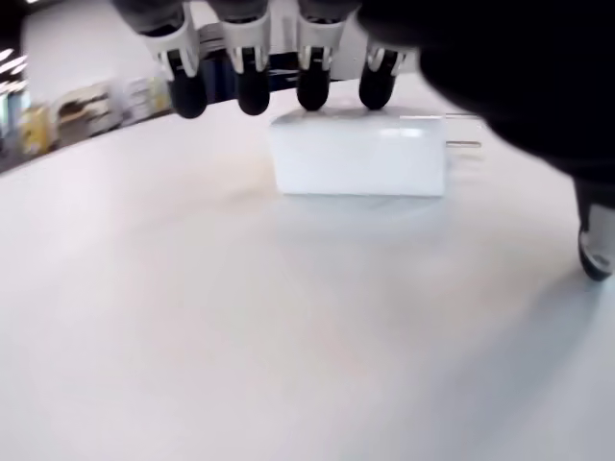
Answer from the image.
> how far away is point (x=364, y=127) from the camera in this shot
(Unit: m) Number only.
0.148
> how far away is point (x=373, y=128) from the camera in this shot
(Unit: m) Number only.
0.147
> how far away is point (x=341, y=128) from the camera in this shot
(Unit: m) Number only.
0.150
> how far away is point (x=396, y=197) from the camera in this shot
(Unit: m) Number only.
0.158
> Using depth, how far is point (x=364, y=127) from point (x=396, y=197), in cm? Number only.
3.1
